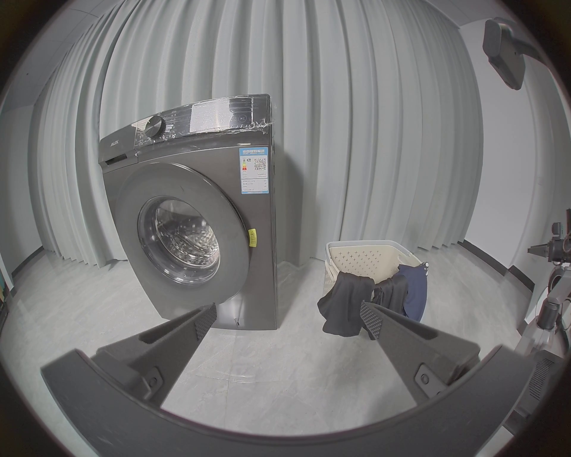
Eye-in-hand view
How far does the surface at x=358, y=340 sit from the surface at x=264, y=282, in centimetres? Around 50.0 centimeters, point to point.
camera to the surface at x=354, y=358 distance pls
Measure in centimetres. Maybe 47.4 centimeters.
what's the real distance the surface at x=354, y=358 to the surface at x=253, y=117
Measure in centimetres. Somewhere around 85.3 centimeters.
